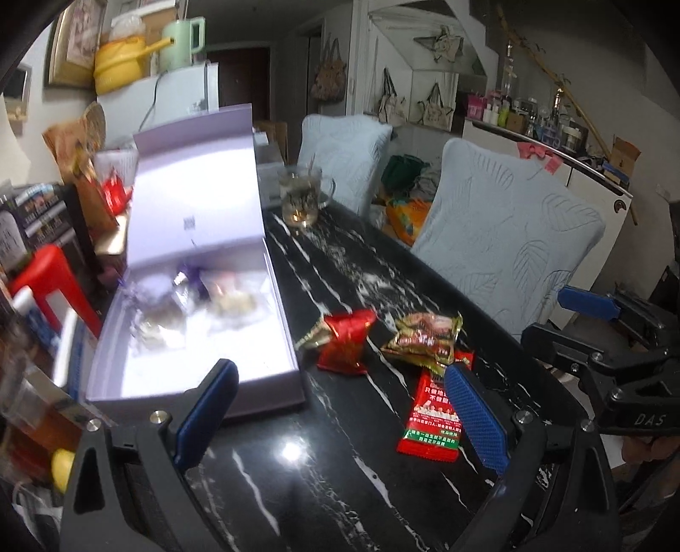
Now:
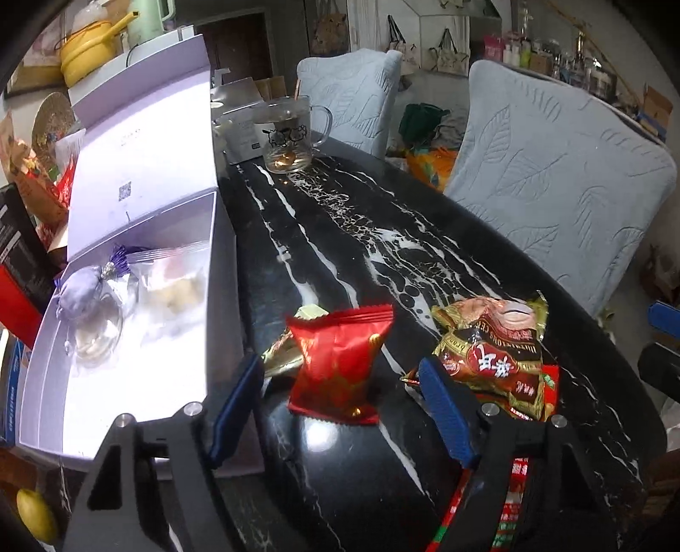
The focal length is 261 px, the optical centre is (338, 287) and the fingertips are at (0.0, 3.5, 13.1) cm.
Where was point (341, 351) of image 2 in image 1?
[352, 331]
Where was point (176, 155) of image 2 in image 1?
[233, 205]
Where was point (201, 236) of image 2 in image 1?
[251, 266]
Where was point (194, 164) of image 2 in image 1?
[247, 215]
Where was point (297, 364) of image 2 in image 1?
[324, 341]
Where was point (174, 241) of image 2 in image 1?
[229, 267]
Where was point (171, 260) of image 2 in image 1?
[235, 279]
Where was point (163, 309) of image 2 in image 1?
[225, 312]
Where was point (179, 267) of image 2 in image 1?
[240, 285]
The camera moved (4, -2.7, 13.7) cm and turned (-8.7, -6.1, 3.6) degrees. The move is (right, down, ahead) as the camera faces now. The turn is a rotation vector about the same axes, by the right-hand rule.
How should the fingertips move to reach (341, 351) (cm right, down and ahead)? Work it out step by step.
Same point in image 1: (352, 331)
Lens distortion: small
With the camera's turn undone = (352, 331) rotated by (8.7, 6.1, -3.6) degrees = (381, 289)
Shift in y = 289 - 351 = -62 px
Pixels from centre = 289 - 287 = 2 px
Depth = (focal length * move down - pixels from centre * move ahead) / shift = (261 * (-2.7) - 2 * 13.7) / (-62) = (-704.7 - 27.4) / (-62) = -732.1 / (-62) = 11.8 cm
Right of the camera = (x - centre x) * depth / focal length = (341 - 338) * 11.8 / 261 = 0.1 cm
Down from the camera = (y - centre y) * depth / focal length = (351 - 287) * 11.8 / 261 = 2.9 cm
From the fingertips = (right, down, depth) - fingertips = (0.1, 2.9, 11.8) - (0.0, 3.5, 13.1) = (0.1, -0.6, -1.3) cm
Between the fingers? yes
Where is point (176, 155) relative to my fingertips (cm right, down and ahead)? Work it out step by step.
Same point in image 1: (233, 205)
Lens distortion: too large to triangulate
Depth by eye ~ 20.9 cm
Right of the camera ~ -17.0 cm
Down from the camera ~ -13.8 cm
From the fingertips = (right, down, depth) - fingertips = (-17.0, -13.8, 20.9) - (0.0, 3.5, 13.1) = (-17.0, -17.3, 7.8) cm
Between the fingers? no
